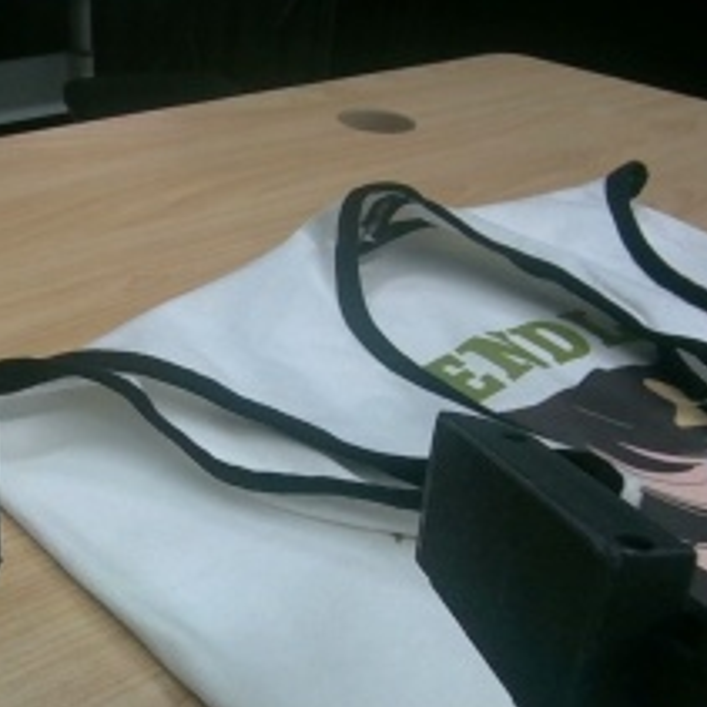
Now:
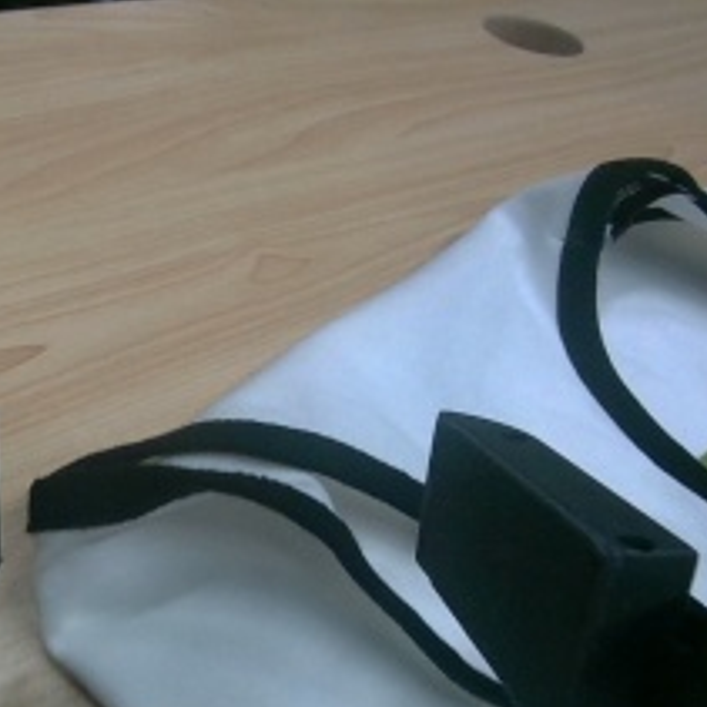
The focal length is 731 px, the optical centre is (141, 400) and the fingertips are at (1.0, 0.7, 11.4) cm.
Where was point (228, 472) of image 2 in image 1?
[80, 368]
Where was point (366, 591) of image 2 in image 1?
[169, 437]
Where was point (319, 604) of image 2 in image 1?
[142, 447]
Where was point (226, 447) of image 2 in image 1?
[80, 360]
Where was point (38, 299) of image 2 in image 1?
out of view
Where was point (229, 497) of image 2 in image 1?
[81, 379]
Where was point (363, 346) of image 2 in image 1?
[185, 312]
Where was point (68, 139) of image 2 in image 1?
[5, 218]
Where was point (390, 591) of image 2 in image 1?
[186, 437]
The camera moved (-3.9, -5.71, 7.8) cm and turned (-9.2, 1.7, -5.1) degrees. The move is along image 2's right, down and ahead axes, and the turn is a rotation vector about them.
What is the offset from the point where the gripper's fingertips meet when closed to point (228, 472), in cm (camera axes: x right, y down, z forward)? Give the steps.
In image 1: (80, 368)
Lens distortion: small
Without the rotation = (80, 368) rotated by (9.2, -1.7, 5.1) degrees = (65, 242)
Shift in y = 242 − 472 = -230 px
Pixels from centre = 242 − 400 = -158 px
Depth = (focal length × move down − pixels from centre × move ahead) ÷ shift = (731 × (-5.71) − (-158) × 7.8) ÷ (-230) = (-4174.01 − (-1232.4)) ÷ (-230) = -2941.61 ÷ (-230) = 12.8 cm
Right of the camera = (x − centre x) × depth ÷ focal length = (228 − 141) × 12.8 ÷ 731 = 1.5 cm
Down from the camera = (y − centre y) × depth ÷ focal length = (472 − 400) × 12.8 ÷ 731 = 1.3 cm
From the fingertips = (right, down, depth) − fingertips = (1.5, 1.3, 12.8) − (1.0, 0.7, 11.4) = (0.5, 0.6, 1.4) cm
If I closed now, would that point be between the fingertips? maybe
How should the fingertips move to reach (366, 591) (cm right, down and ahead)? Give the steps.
In image 1: (169, 437)
Lens distortion: small
Without the rotation = (169, 437) rotated by (9.2, -1.7, 5.1) degrees = (149, 321)
Shift in y = 321 − 591 = -270 px
Pixels from centre = 321 − 400 = -79 px
Depth = (focal length × move down − pixels from centre × move ahead) ÷ shift = (731 × (-5.71) − (-79) × 7.8) ÷ (-270) = (-4174.01 − (-616.2)) ÷ (-270) = -3557.81 ÷ (-270) = 13.2 cm
Right of the camera = (x − centre x) × depth ÷ focal length = (366 − 141) × 13.2 ÷ 731 = 4.1 cm
Down from the camera = (y − centre y) × depth ÷ focal length = (591 − 400) × 13.2 ÷ 731 = 3.4 cm
From the fingertips = (right, down, depth) − fingertips = (4.1, 3.4, 13.2) − (1.0, 0.7, 11.4) = (3.1, 2.7, 1.8) cm
If I closed now, would that point be between the fingertips? no
